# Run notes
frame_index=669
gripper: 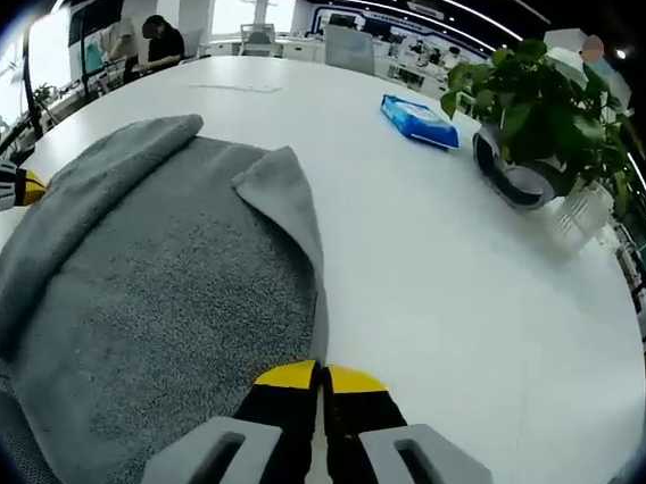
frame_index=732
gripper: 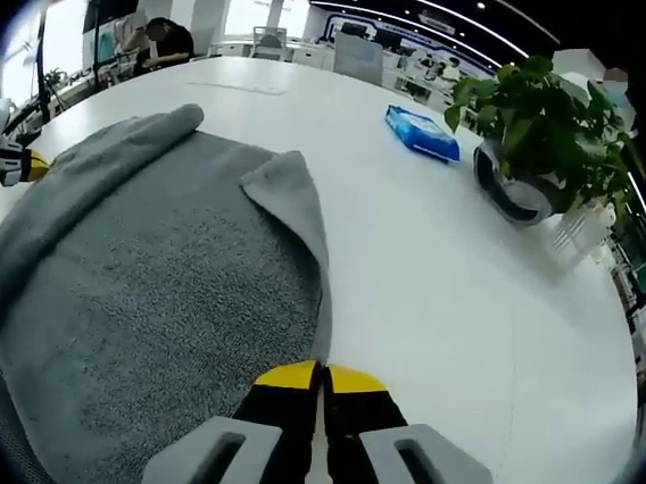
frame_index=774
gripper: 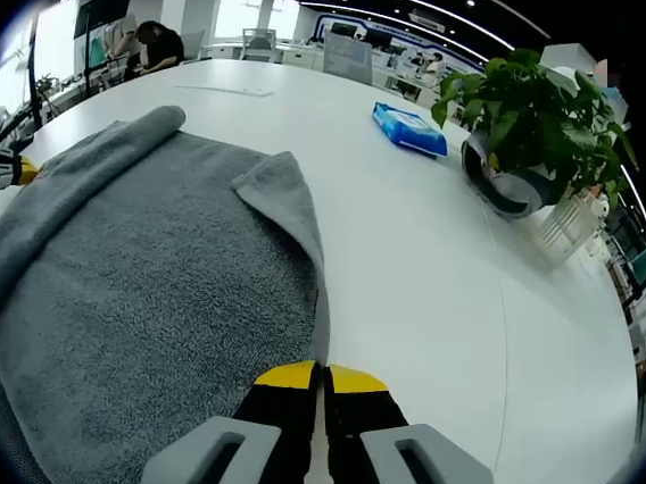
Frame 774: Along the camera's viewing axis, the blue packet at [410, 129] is 0.35 meters out.
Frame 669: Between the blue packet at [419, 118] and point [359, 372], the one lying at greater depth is the blue packet at [419, 118].
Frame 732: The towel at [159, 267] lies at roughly 0.12 meters from the camera.
